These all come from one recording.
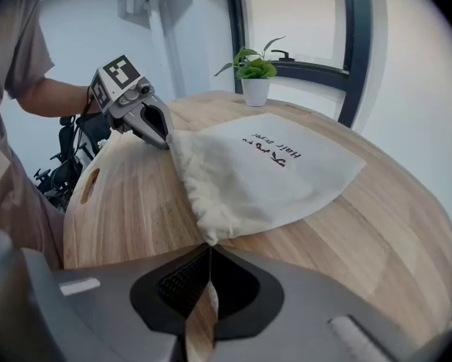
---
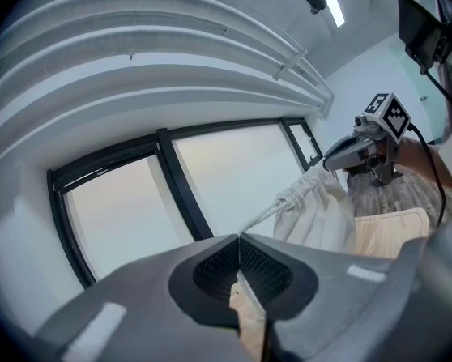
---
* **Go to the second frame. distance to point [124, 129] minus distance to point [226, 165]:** -447mm
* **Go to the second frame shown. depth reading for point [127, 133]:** 641mm
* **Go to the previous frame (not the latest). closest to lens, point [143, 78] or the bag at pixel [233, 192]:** the bag at pixel [233, 192]
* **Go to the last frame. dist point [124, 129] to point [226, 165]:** 785mm
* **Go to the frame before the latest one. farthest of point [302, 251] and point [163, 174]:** point [163, 174]
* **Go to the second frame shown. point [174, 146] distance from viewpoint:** 882mm
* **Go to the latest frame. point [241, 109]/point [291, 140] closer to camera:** point [241, 109]
